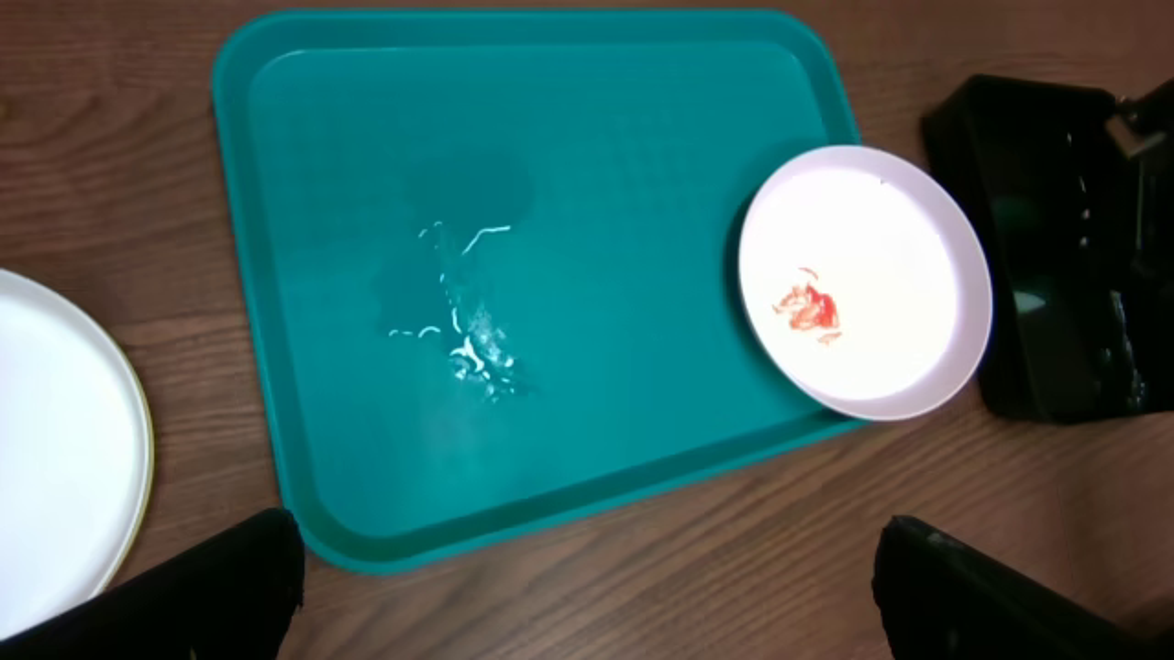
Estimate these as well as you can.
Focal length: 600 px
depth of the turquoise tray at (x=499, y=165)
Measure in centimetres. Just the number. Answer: 35.8
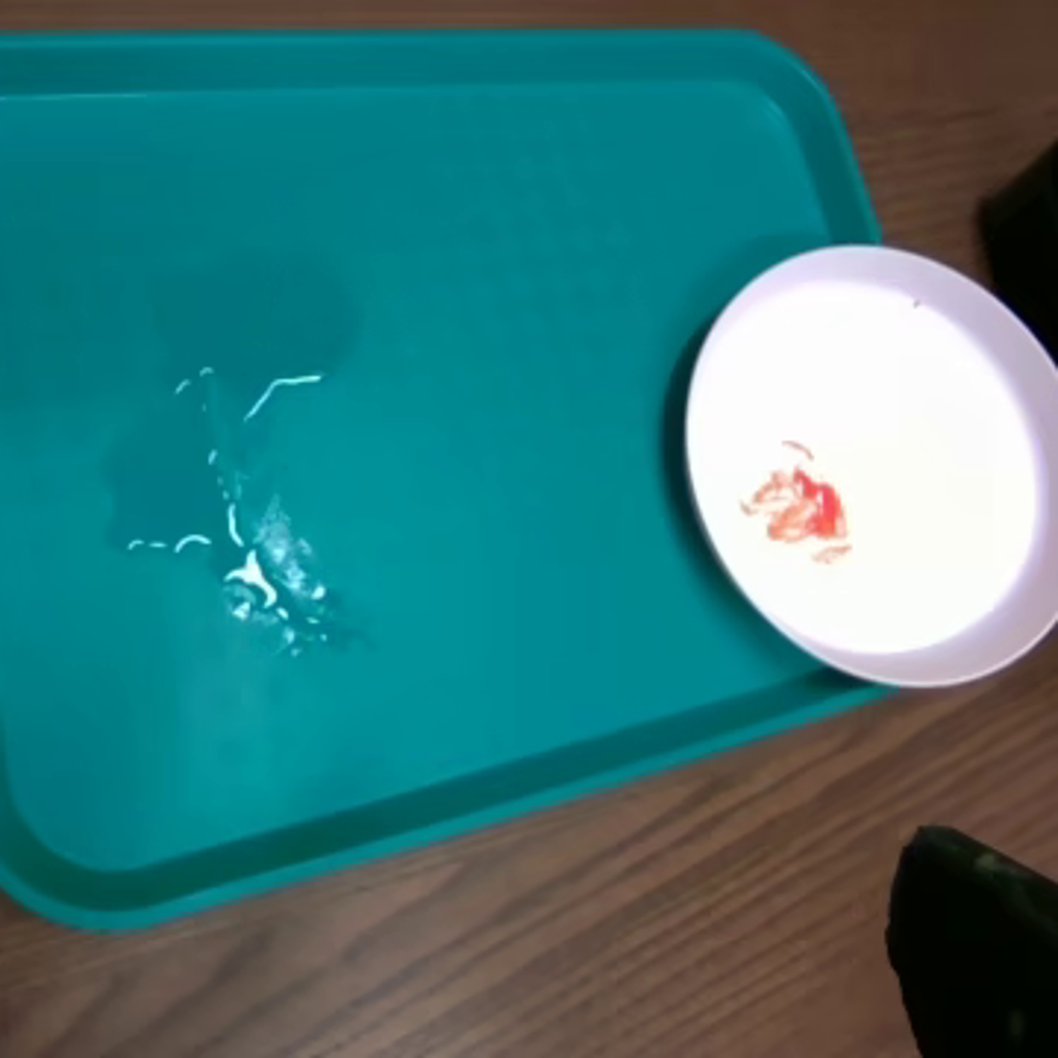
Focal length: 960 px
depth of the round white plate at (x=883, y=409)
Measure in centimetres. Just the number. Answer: 41.8
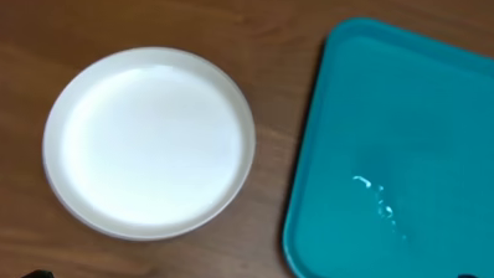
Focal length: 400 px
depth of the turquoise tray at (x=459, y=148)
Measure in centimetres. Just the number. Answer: 43.3
